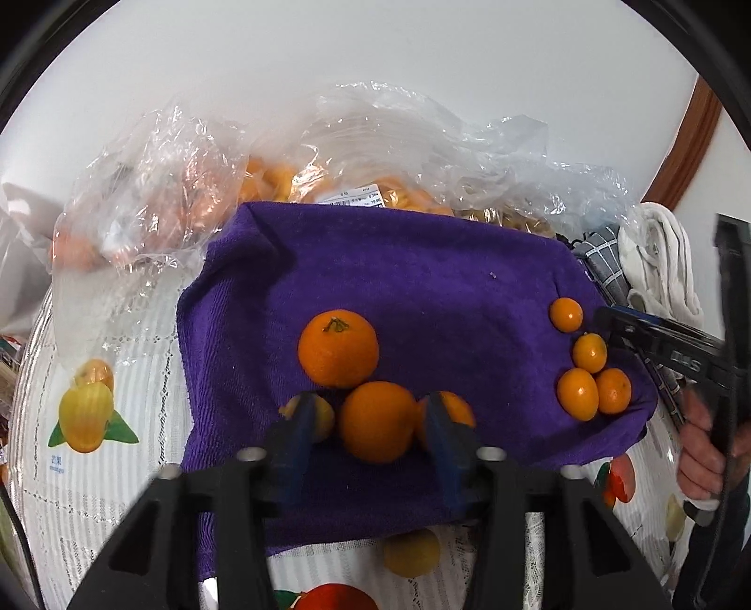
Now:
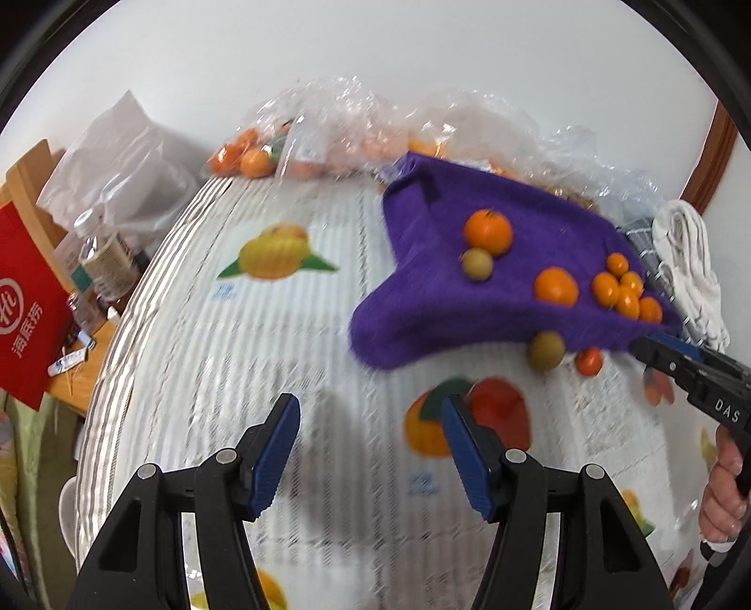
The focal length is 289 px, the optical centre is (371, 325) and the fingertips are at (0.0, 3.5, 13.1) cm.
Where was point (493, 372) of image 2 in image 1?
[327, 579]
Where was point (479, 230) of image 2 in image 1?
[314, 356]
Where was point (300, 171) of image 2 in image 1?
[121, 262]
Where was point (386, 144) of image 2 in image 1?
[219, 200]
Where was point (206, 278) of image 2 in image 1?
[42, 444]
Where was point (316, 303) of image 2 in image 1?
[121, 488]
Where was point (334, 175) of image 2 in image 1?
[155, 262]
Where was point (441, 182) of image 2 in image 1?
[295, 240]
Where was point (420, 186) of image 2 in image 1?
[229, 281]
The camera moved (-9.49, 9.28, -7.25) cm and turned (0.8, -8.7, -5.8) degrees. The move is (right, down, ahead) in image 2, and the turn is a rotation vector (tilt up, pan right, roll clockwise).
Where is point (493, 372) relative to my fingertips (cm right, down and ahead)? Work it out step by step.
Match in image 1: (327, 579)
Lens distortion: too large to triangulate
Depth ~ 17.1 cm
Right of the camera ~ 7.8 cm
Down from the camera ~ 3.0 cm
From the fingertips = (right, down, depth) - fingertips = (7.8, 3.0, 17.1) - (0.0, 3.5, 13.1) = (7.8, -0.5, 4.0) cm
Would the fingertips close on that exact spot? no
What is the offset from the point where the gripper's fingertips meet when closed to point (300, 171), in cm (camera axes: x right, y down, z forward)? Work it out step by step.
Match in image 1: (121, 262)
Lens distortion: too large to triangulate
Depth ~ 26.3 cm
Right of the camera ~ -7.4 cm
Down from the camera ~ -16.1 cm
From the fingertips = (right, down, depth) - fingertips = (-7.4, -16.1, 26.3) - (0.0, 3.5, 13.1) = (-7.4, -19.6, 13.2) cm
Would the fingertips close on that exact spot? no
